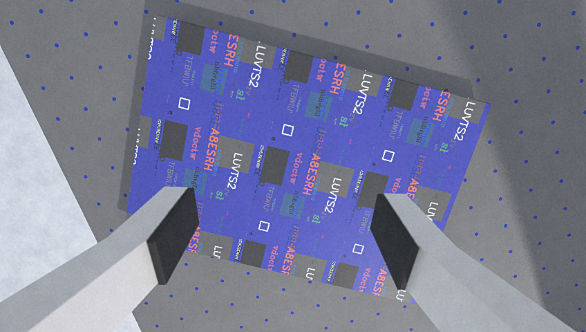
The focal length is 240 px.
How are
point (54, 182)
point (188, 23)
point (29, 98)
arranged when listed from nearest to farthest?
point (188, 23), point (29, 98), point (54, 182)

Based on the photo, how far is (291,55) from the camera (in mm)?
155

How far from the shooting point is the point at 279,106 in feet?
0.528

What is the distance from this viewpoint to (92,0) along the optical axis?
0.165 m

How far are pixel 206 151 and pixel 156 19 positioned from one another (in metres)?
0.089

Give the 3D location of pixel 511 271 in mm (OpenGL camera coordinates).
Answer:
(179, -87, -196)

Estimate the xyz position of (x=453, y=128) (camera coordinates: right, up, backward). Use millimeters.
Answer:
(109, 26, -162)

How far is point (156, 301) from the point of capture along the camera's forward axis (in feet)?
0.668

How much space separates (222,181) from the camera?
0.170 m

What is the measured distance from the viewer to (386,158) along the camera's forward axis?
166 millimetres

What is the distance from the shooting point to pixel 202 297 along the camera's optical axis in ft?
0.665

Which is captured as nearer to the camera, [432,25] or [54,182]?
[432,25]

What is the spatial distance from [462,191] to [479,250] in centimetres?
5.3

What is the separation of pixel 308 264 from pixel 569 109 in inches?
8.76

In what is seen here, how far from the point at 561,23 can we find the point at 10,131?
1304mm

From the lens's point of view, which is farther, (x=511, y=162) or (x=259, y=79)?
(x=511, y=162)

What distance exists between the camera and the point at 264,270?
0.198m

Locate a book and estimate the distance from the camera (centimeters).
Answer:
(294, 152), 16.6 centimeters
